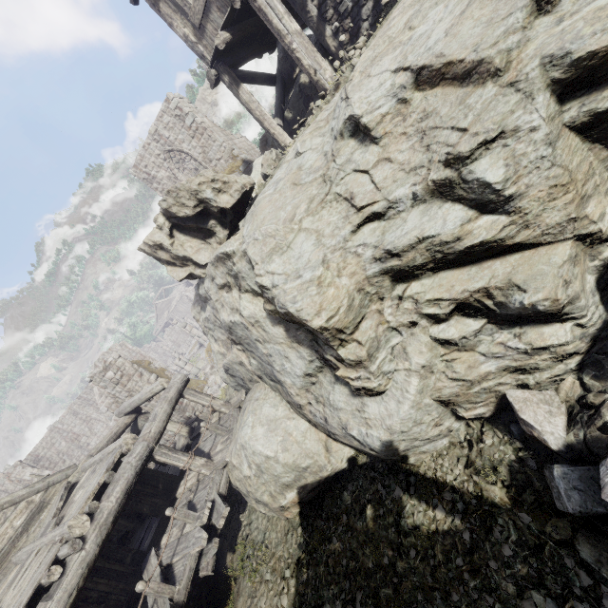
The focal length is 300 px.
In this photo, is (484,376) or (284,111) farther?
(284,111)

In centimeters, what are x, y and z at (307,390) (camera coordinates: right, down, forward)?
(8, 205, 715)

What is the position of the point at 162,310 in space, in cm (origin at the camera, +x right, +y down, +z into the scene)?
(-2603, 114, 5609)

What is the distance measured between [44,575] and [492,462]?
28.2 feet

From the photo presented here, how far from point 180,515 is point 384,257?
326 inches

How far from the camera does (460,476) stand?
17.1ft

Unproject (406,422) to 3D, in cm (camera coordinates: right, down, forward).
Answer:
(178, 206, 530)

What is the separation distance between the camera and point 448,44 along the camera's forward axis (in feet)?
13.0

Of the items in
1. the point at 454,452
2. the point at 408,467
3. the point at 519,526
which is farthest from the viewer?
the point at 408,467

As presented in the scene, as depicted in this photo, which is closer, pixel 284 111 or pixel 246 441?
pixel 246 441

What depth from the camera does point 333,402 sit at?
21.2 feet

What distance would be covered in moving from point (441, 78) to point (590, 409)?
477cm

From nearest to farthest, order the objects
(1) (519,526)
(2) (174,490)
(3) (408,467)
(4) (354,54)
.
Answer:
1. (1) (519,526)
2. (3) (408,467)
3. (4) (354,54)
4. (2) (174,490)

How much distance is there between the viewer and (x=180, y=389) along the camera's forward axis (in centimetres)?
1073

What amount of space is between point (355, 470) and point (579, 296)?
18.6ft

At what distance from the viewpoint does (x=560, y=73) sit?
3320mm

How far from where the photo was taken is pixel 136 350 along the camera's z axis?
27984 mm

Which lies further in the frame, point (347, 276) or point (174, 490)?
point (174, 490)

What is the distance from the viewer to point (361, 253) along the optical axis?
4992mm

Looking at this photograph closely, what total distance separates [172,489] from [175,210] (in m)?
9.07

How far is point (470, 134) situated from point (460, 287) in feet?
6.53

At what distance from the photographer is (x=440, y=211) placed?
428cm

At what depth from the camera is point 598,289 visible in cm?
407
